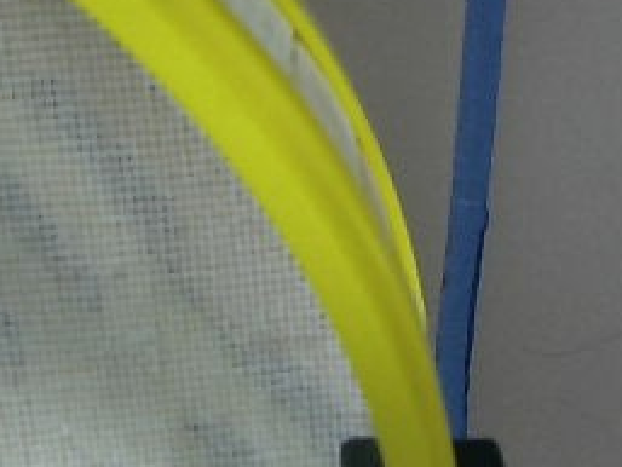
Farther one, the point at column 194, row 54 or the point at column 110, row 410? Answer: point at column 110, row 410
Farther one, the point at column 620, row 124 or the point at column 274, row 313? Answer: point at column 620, row 124
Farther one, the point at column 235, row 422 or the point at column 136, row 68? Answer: point at column 235, row 422
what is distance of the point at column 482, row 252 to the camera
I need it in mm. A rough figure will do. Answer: 294
